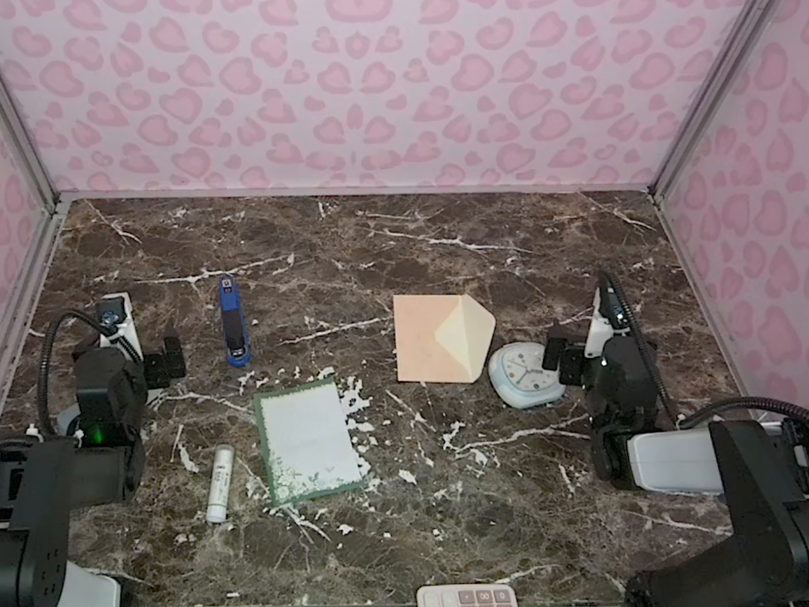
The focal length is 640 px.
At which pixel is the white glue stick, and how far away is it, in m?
(219, 494), 0.849 m
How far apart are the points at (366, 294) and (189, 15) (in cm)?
53.0
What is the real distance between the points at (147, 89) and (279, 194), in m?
0.305
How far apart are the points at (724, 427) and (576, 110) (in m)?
0.742
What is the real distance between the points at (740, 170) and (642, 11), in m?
0.313
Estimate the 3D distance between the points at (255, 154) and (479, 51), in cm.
43.7
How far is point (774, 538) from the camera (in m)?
0.458
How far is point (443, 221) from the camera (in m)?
1.185
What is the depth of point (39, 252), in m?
1.196
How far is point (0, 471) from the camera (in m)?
0.516
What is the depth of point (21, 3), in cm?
97.1
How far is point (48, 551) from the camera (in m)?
0.461
